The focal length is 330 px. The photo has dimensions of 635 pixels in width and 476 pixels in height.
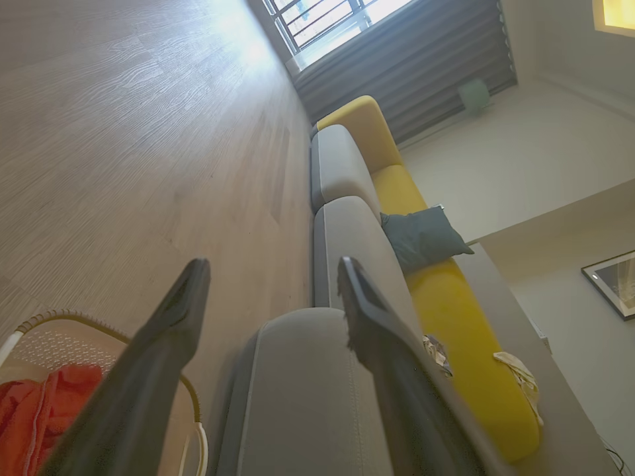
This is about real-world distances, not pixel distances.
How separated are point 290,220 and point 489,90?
127.97 inches

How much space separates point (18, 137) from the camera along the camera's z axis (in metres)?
0.528

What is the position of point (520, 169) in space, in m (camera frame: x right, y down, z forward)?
(1.644, -0.560, 2.777)

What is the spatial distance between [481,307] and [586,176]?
1.376 m

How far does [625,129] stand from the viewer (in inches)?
98.92

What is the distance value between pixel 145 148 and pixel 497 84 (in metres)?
3.974

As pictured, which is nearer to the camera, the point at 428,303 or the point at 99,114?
the point at 99,114

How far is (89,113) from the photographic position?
27.79 inches

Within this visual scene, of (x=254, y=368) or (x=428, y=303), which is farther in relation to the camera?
(x=428, y=303)

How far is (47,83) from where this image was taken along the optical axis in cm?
62.5

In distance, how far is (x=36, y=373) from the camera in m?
0.418

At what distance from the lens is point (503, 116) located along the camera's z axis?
11.200 ft

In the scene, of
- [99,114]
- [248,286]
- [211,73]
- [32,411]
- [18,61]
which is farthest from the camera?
[211,73]

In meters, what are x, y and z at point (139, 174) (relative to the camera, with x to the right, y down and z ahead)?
(-0.459, -0.164, 0.789)

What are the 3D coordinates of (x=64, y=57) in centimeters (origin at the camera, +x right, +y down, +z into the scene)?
(-61.0, -43.9, 69.5)

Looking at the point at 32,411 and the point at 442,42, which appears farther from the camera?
the point at 442,42

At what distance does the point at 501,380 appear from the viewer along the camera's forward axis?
142.1 cm

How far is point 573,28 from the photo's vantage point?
2.798 meters

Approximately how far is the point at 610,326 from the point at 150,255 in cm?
234.7

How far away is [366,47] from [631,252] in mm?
2839

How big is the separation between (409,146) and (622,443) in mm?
3114

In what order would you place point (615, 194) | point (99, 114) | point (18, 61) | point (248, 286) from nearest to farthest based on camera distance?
1. point (18, 61)
2. point (99, 114)
3. point (248, 286)
4. point (615, 194)

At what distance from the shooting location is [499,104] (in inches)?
142.54
